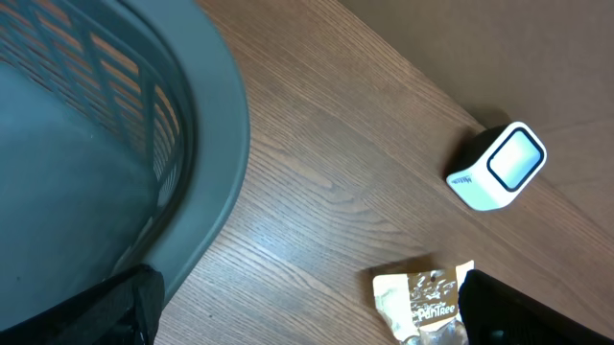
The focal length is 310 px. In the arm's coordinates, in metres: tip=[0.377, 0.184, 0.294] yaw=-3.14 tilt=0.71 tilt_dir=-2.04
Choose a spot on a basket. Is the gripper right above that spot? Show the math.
Basket: at (125, 206)
Going straight down, the gripper lands at: (213, 239)
Offset right in the picture ≈ -0.093 m
Offset up in the picture ≈ 0.034 m
Picture right, in the arm's axes = (cos(yaw), sin(yaw)) = (cos(-3.14), sin(-3.14)) = (-1.000, -0.002)
Picture up, in the arm's axes = (-sin(yaw), cos(yaw)) = (0.002, -1.000)
Move = offset right * picture right + offset up * picture up = -0.093 * (-1.000, -0.002) + 0.034 * (0.002, -1.000) = (0.093, -0.034) m
New position = tip + move = (0.377, 0.184) + (0.093, -0.034) = (0.470, 0.150) m
Distance to move = sqrt(0.093^2 + (-0.034)^2) = 0.099 m
Lined up (within 0.02 m)? 0.099 >= 0.02, so no
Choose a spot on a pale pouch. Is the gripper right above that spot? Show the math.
Pale pouch: at (416, 296)
Going straight down, the gripper lands at: (213, 239)
Offset right in the picture ≈ 0.251 m
Offset up in the picture ≈ -0.072 m
Picture right, in the arm's axes = (cos(yaw), sin(yaw)) = (cos(-3.14), sin(-3.14)) = (-1.000, -0.002)
Picture up, in the arm's axes = (-sin(yaw), cos(yaw)) = (0.002, -1.000)
Move = offset right * picture right + offset up * picture up = 0.251 * (-1.000, -0.002) + (-0.072) * (0.002, -1.000) = (-0.251, 0.071) m
New position = tip + move = (0.377, 0.184) + (-0.251, 0.071) = (0.126, 0.255) m
Distance to move = sqrt((-0.251)^2 + 0.071^2) = 0.261 m
Lined up (within 0.02 m)? 0.261 >= 0.02, so no
